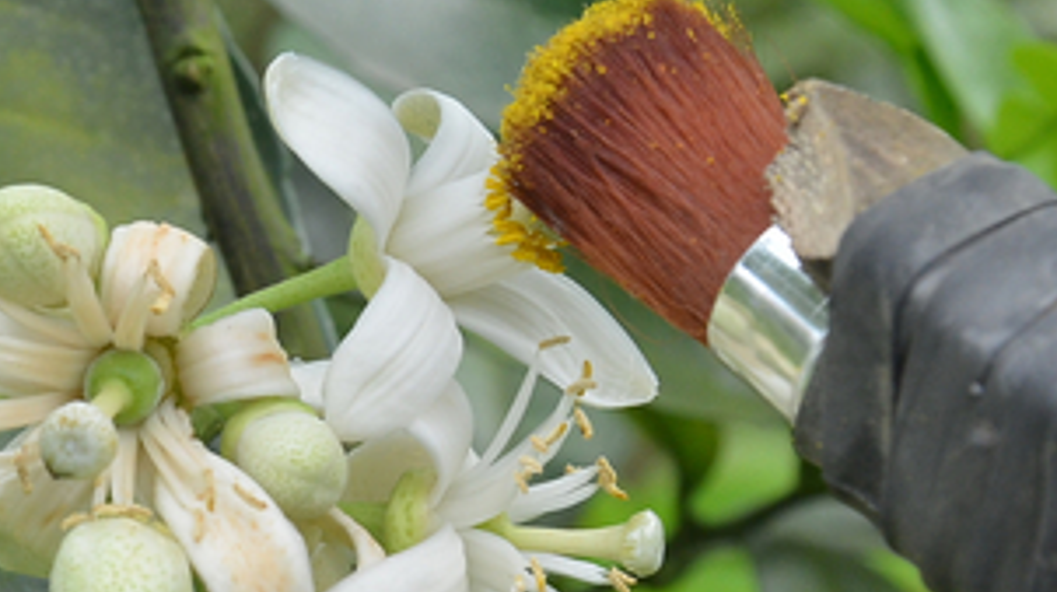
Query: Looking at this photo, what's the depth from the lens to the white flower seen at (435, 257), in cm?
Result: approx. 26.1 cm
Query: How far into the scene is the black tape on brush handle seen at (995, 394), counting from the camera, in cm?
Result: approx. 22.9 cm
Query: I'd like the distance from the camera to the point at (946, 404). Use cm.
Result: approx. 23.2 cm
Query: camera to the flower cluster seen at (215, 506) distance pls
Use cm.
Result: approx. 23.8 cm
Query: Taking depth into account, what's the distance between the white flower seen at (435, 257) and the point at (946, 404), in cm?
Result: approx. 5.1 cm
